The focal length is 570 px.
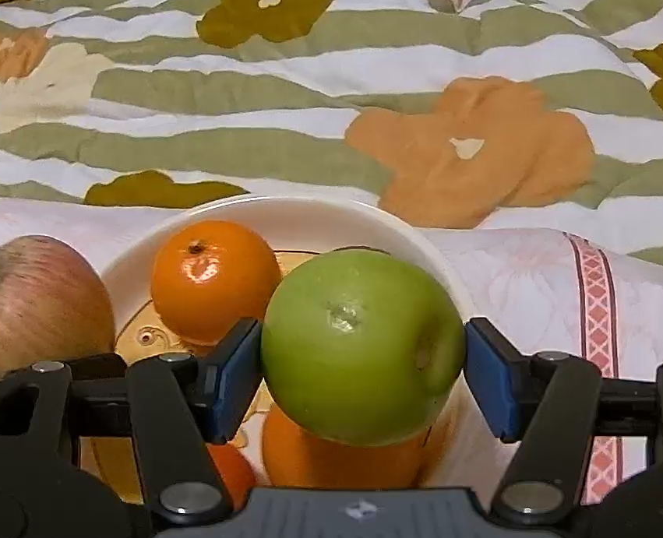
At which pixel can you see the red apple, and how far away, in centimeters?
[28,309], 17.5 centimeters

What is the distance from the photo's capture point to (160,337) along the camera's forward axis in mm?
289

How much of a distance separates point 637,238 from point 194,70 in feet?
2.140

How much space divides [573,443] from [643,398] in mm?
27

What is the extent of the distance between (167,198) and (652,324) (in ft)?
1.793

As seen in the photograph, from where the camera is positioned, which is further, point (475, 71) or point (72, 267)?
point (475, 71)

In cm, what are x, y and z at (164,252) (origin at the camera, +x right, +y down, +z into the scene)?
(-7.8, -0.7, 26.6)

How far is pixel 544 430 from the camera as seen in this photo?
7.5cm

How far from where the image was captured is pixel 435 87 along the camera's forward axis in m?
0.701

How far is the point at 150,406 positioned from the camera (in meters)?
0.085

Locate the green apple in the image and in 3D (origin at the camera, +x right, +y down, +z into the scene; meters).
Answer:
(363, 348), at (0.006, 0.016, 0.120)

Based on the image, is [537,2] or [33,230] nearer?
[33,230]

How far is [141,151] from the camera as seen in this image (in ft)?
2.438

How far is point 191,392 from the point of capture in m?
0.104

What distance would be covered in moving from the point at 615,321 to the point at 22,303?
249mm

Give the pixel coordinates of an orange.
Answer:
[343,457]

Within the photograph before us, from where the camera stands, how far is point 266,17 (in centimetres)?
85.6

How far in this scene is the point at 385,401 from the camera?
0.394 ft

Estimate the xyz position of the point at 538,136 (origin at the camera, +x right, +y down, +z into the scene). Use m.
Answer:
(0.229, -0.143, 0.601)

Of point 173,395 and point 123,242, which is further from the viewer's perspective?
point 123,242

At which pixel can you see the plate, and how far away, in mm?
(414, 243), 266 mm
